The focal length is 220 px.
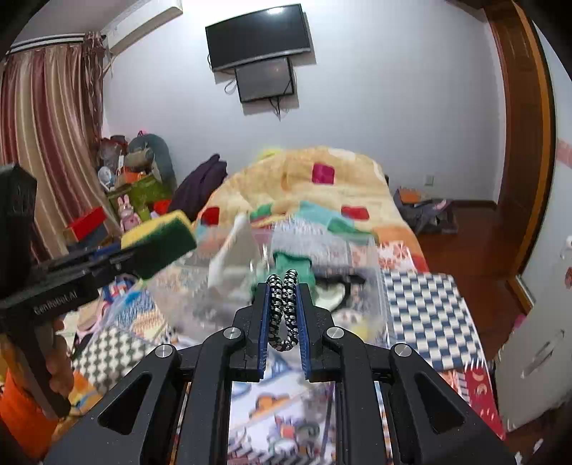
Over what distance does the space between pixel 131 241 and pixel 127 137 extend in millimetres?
2243

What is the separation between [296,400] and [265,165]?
0.841 metres

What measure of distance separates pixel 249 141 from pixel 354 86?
0.893 meters

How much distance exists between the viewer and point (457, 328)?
0.201 m

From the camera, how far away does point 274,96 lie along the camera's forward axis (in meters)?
1.301

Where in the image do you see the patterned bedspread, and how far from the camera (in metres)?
[425, 308], 0.246 metres

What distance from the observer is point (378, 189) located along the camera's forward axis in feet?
2.498

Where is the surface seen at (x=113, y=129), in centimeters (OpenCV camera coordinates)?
(-171.5, -111.5, 158.7)

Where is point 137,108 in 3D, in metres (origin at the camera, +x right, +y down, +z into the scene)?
(-1.312, -1.189, 1.473)

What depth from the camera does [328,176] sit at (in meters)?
0.791

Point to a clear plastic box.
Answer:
(229, 283)

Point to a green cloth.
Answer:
(293, 267)

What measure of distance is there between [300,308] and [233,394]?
15.9 centimetres

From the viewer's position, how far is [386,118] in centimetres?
129.3

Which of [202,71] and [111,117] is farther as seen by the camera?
[111,117]

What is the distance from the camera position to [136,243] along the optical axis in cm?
15.4

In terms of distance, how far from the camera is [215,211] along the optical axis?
0.803m

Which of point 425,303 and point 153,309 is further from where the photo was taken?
point 153,309

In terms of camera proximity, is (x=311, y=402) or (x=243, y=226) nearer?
(x=311, y=402)

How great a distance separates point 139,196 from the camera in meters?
1.445
